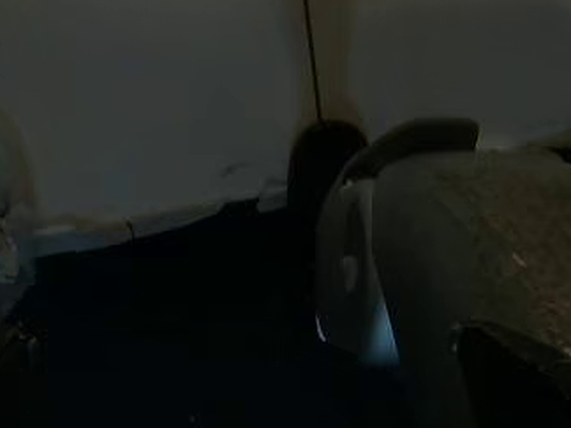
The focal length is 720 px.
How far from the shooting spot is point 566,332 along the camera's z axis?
129 millimetres

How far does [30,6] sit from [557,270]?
51.8 cm

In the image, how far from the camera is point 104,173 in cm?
59.3

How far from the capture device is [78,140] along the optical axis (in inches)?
23.08

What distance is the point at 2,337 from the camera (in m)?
0.098

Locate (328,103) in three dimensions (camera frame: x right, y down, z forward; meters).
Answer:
(0.034, -0.092, 0.613)

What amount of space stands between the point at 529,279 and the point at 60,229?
0.504 metres

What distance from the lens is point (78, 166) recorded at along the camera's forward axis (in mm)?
589

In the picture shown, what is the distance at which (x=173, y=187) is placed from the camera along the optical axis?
1.983ft

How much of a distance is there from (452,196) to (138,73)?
45.3cm

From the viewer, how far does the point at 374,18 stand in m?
0.606

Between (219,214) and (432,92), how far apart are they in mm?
204

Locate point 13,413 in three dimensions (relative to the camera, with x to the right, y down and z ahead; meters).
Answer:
(-0.037, 0.027, 0.093)

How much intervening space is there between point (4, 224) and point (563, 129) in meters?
0.481

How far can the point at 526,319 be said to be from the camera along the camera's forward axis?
0.431 feet

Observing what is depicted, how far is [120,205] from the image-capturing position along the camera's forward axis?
1.966ft

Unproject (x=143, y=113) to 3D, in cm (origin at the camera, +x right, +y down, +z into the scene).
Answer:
(-11.8, -8.3, 59.2)

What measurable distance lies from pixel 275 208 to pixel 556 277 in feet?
1.552
